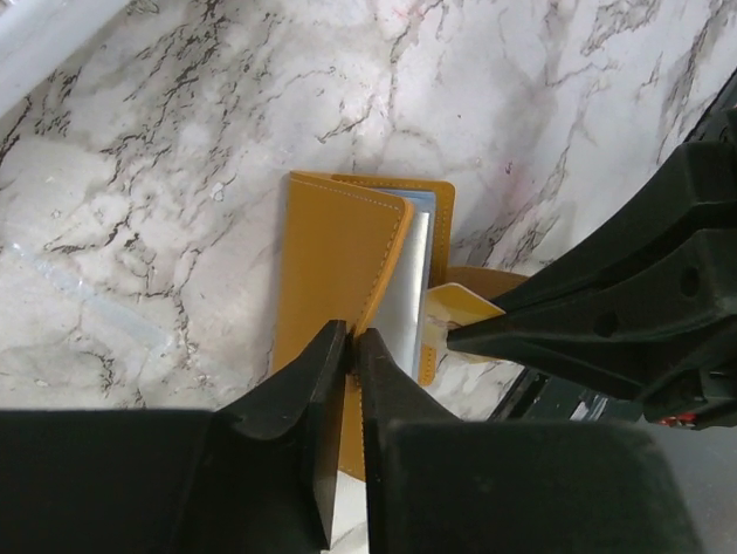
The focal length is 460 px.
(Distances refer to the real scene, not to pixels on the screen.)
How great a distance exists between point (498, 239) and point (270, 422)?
0.215m

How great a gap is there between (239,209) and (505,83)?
15.3cm

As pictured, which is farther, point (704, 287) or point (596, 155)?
point (596, 155)

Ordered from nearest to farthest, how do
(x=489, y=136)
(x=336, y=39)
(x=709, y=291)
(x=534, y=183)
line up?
(x=709, y=291) → (x=336, y=39) → (x=489, y=136) → (x=534, y=183)

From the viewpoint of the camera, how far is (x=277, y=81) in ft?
0.615

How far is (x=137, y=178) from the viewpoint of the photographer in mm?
172

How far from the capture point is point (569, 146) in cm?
27.1

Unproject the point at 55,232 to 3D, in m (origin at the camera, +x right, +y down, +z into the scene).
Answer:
(-0.113, -0.016, 0.164)

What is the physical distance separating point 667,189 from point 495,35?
143 millimetres

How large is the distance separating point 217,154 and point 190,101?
2.1 cm

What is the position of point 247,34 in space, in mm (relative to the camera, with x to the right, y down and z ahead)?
(-47, -94, 178)

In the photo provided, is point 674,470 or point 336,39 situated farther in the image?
point 674,470

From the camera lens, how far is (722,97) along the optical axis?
1.087ft

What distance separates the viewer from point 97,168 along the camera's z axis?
0.165m

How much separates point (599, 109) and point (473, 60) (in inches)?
3.97

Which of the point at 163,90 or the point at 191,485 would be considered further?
the point at 163,90

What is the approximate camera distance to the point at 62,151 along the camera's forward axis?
159mm

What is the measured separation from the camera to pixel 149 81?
0.167 meters

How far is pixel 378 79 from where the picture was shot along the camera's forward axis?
20.7 cm

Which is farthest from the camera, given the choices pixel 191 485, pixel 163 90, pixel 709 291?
pixel 163 90

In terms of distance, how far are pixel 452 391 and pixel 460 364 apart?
17mm

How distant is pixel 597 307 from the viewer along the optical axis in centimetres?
14.6

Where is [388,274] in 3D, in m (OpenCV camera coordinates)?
(0.006, -0.001, 0.135)
